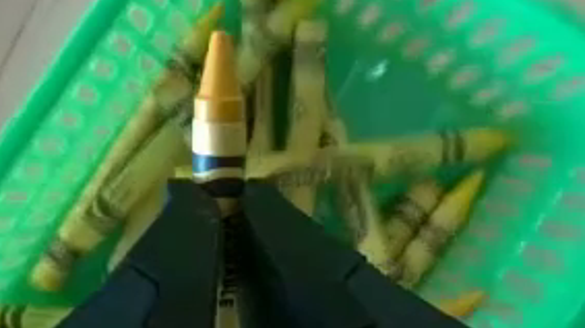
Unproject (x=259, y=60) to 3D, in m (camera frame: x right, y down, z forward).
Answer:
(-0.009, -0.027, 0.173)

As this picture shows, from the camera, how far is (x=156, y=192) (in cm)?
17.4

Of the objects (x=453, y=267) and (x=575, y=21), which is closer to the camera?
(x=575, y=21)

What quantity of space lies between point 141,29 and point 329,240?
8.4 centimetres

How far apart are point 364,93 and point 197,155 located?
3.74 inches

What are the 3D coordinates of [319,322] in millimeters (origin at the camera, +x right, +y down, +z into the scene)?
(2, 15, 66)

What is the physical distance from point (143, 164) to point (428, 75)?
7.8cm

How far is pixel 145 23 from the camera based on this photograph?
149mm

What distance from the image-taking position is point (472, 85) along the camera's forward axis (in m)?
0.175

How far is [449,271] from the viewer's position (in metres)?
0.194

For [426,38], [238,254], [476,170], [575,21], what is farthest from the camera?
[476,170]

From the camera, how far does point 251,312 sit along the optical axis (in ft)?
0.281

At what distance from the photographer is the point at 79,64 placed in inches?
5.14

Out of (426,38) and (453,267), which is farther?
(453,267)

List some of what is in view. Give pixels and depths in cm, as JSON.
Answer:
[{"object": "yellow crayon", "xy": [218, 104], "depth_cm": 10.1}]

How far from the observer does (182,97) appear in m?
0.173

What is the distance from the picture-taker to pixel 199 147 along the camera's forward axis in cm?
10.2

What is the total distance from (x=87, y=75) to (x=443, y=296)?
0.371 feet
